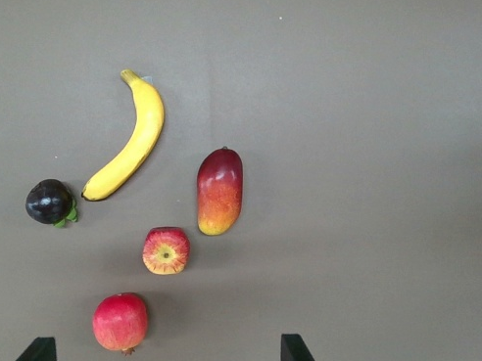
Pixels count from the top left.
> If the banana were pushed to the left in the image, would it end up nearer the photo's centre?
No.
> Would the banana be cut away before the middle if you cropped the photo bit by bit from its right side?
No.
